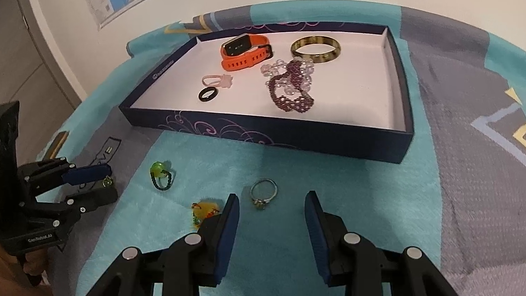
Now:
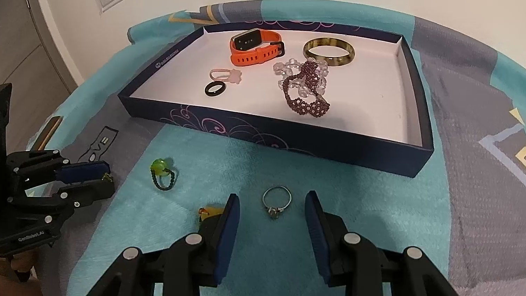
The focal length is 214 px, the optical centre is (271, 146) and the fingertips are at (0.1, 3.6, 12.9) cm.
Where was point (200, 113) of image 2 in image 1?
[193, 117]
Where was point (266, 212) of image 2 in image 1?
[253, 204]
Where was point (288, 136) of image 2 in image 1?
[273, 132]
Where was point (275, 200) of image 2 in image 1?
[262, 193]
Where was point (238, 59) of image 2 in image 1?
[228, 64]
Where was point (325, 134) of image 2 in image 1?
[309, 127]
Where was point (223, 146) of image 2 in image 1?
[215, 147]
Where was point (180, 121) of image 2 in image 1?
[176, 126]
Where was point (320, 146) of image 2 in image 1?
[302, 139]
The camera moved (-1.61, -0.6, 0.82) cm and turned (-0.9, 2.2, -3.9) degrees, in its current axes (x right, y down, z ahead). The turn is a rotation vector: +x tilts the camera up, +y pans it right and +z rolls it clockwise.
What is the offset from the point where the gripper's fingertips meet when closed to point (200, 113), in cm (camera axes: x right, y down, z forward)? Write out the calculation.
Same point in image 1: (193, 117)
Lens distortion: too large to triangulate
Estimated depth ~ 15.6 cm
Right of the camera ~ -5.4 cm
Down from the camera ~ -2.6 cm
Offset = (right, down, depth) - fingertips = (-5.4, -2.6, 15.6) - (0.1, 3.6, 12.9) = (-5.5, -6.2, 2.7) cm
Would closing now pinch that exact spot? no
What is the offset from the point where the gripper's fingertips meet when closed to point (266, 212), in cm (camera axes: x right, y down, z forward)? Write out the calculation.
Same point in image 1: (253, 204)
Lens distortion: small
With the camera's turn undone = (253, 204) rotated by (0.9, -2.2, 3.9) degrees = (241, 199)
Disparity in x = 241 - 266 = -25 px
Pixels from centre = 241 - 271 = -30 px
Depth = (focal length * move right - pixels from centre * move ahead) / disparity = (214 * (-1.61) - (-30) * 0.82) / (-25) = (-344.54 - (-24.6)) / (-25) = -319.94 / (-25) = 12.8 cm
Right of the camera ~ -0.3 cm
Down from the camera ~ 4.1 cm
Offset = (right, down, depth) - fingertips = (-0.3, 4.1, 12.8) - (0.1, 3.6, 12.9) = (-0.4, 0.5, -0.1) cm
Would closing now pinch that exact spot? yes
